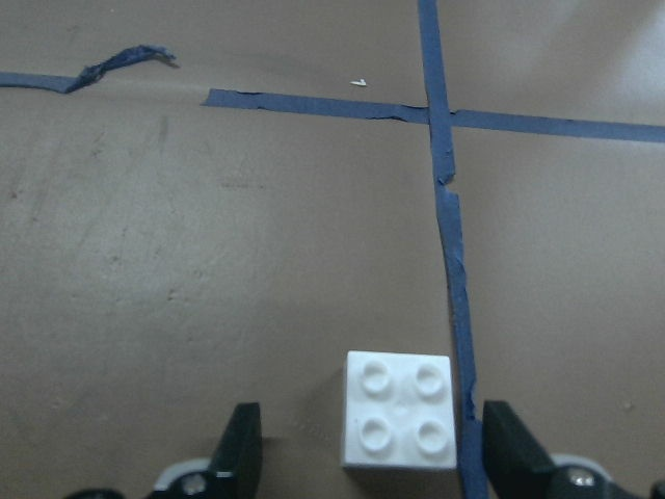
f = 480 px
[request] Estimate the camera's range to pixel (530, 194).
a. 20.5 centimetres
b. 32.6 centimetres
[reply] a
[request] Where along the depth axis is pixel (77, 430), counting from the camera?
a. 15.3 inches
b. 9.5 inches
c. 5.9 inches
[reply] c
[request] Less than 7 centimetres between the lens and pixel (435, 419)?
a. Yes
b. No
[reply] b
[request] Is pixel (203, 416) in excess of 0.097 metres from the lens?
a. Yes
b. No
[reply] a
